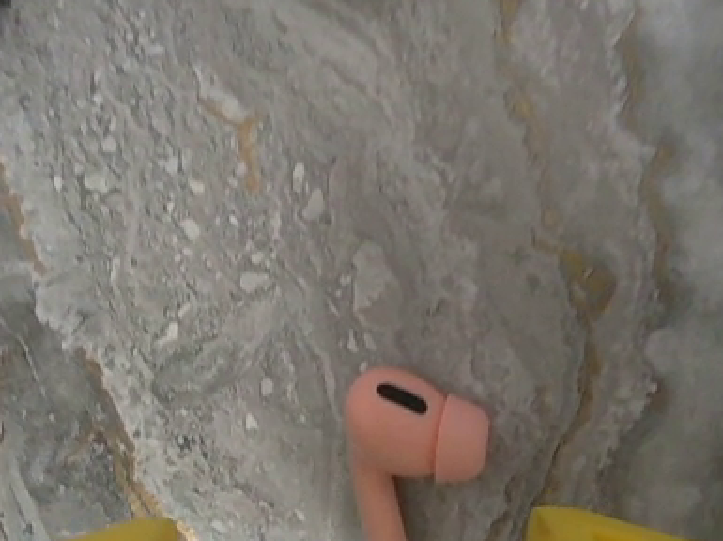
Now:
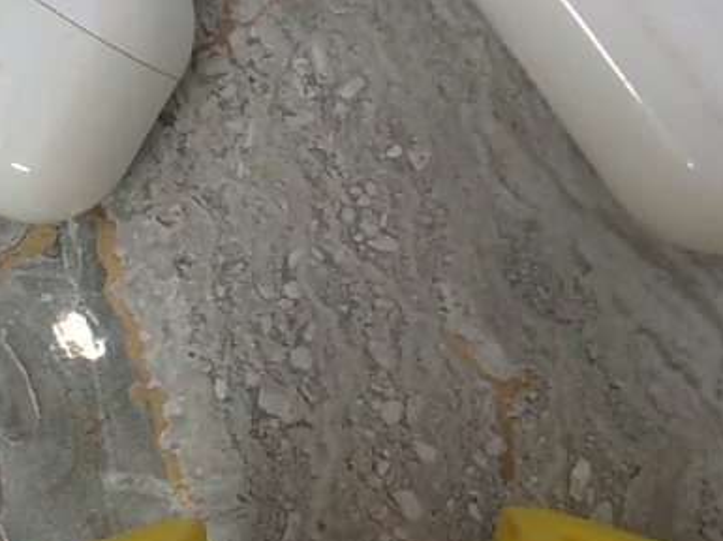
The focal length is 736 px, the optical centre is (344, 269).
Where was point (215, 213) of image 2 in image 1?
[43, 58]
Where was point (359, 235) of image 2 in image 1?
[138, 48]
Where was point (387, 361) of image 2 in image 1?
[165, 130]
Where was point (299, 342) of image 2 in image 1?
[106, 133]
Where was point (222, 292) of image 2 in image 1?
[53, 113]
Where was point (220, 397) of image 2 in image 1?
[58, 188]
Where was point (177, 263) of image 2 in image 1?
[21, 101]
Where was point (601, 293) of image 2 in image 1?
[296, 44]
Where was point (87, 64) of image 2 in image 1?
out of view
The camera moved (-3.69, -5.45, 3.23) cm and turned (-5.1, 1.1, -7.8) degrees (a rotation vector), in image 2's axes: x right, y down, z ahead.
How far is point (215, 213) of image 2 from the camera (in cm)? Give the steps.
Match in image 1: (43, 58)
Lens distortion: small
Corrected for the turn = (43, 58) rotated by (5.1, -1.1, 7.8) degrees = (54, -59)
Shift in y = -59 − 213 = -272 px
Pixels from centre = -59 − 269 = -328 px
Depth = (focal length × move down − pixels from centre × move ahead) ÷ shift = (736 × (-5.45) − (-328) × 3.23) ÷ (-272) = (-4011.2 − (-1059.44)) ÷ (-272) = -2951.76 ÷ (-272) = 10.9 cm
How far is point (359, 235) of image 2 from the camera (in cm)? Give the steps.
Match in image 1: (138, 48)
Lens distortion: small
Corrected for the turn = (138, 48) rotated by (5.1, -1.1, 7.8) degrees = (153, -55)
Shift in y = -55 − 235 = -290 px
Pixels from centre = -55 − 269 = -324 px
Depth = (focal length × move down − pixels from centre × move ahead) ÷ shift = (736 × (-5.45) − (-324) × 3.23) ÷ (-290) = (-4011.2 − (-1046.52)) ÷ (-290) = -2964.68 ÷ (-290) = 10.2 cm
